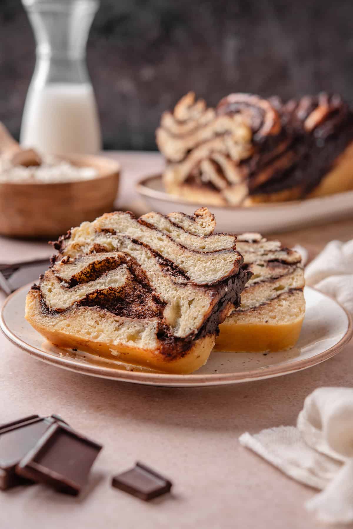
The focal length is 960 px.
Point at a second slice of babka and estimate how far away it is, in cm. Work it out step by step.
Position in the image: (140, 289)
Opposite edges: (26, 304), (250, 276)
Size in the image = sqrt((250 - 26)^2 + (304 - 276)^2) = 226 px
Actual size ≈ 11.7 cm
Distance from the camera = focal length * actual size / size in the image = 960 * 11.7 / 226 = 49.7 cm
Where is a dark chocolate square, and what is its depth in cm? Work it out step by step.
Position in the image: (60, 460)
Opposite edges: (16, 471), (101, 447)
Size in the image = sqrt((101 - 16)^2 + (471 - 447)^2) = 88 px
Actual size ≈ 3.8 cm
Distance from the camera = focal length * actual size / size in the image = 960 * 3.8 / 88 = 41.5 cm
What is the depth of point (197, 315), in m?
0.470
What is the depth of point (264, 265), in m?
0.563
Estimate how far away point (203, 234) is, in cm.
51.4
